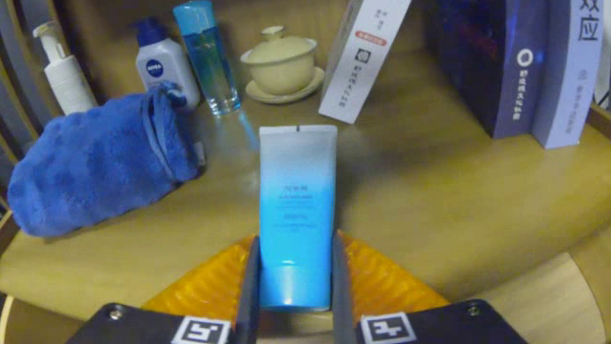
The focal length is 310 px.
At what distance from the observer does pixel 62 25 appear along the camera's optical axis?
0.287 metres

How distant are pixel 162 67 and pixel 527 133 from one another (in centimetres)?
37.6

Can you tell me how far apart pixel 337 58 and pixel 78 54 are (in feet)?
1.198

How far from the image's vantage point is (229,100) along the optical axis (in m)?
0.332

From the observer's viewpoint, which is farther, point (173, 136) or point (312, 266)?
point (173, 136)

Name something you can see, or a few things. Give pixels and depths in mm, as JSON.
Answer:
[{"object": "wooden countertop", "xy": [443, 184], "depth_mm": 191}, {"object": "lid", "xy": [278, 45], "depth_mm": 288}]

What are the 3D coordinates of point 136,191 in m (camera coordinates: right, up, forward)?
(-0.123, -0.021, 0.205)

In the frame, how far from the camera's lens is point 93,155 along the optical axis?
0.185m

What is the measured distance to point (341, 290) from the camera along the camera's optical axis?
105 mm

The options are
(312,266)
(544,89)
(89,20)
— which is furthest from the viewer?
(89,20)

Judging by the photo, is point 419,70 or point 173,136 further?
point 419,70

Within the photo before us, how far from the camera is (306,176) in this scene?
139 millimetres

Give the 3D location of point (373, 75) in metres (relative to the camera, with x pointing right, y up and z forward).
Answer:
(0.055, 0.087, 0.234)

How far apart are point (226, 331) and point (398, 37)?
40.9 cm

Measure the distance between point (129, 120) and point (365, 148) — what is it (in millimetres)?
182

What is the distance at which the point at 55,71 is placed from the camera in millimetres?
253

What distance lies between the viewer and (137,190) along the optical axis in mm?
206

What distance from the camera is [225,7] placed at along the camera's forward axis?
32.1 centimetres
